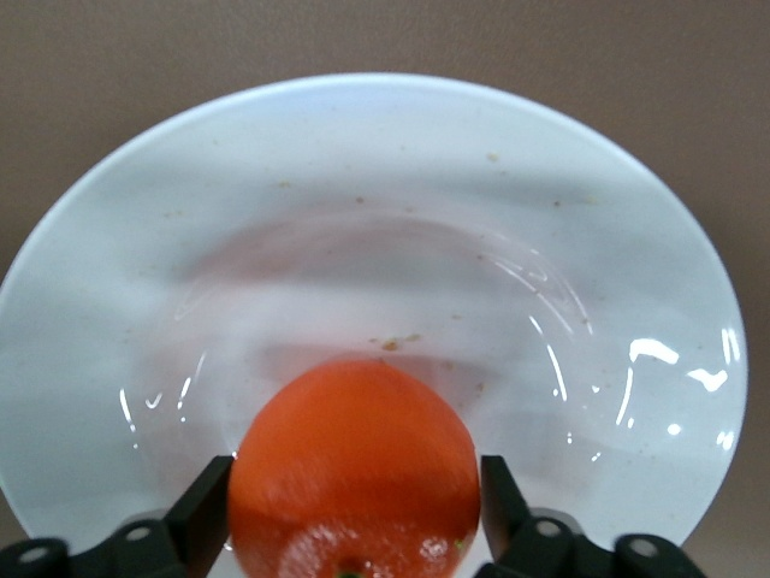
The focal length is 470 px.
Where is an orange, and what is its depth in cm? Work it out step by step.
Location: (350, 435)
Edge pixels: (232, 468), (477, 468)
Span in the image = 477 − 232 = 245 px
Physical span ≈ 6.7 cm
Depth = focal length × physical span / span in the image = 470 × 6.7 / 245 = 12.9 cm
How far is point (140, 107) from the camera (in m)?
0.128
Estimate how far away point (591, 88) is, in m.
0.131
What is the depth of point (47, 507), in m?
0.148
